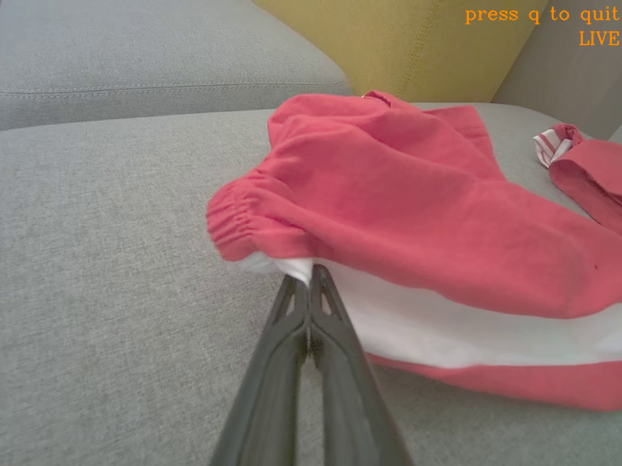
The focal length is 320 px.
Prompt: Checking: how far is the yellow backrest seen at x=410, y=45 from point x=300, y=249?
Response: Best guess: 21.9 inches.

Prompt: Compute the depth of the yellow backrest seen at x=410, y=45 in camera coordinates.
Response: I'd estimate 20.7 inches.

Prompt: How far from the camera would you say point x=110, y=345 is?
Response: 4.8 inches, roughly.

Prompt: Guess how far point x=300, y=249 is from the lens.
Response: The depth is 3.8 inches.

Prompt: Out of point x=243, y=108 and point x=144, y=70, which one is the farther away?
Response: Point x=243, y=108 is farther.

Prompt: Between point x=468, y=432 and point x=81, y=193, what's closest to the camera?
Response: Point x=468, y=432 is nearer the lens.

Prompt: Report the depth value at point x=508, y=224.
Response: 5.4 inches, roughly.

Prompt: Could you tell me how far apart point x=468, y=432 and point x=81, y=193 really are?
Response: About 9.2 inches apart.

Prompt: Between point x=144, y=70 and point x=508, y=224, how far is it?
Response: I get 17.9 inches.

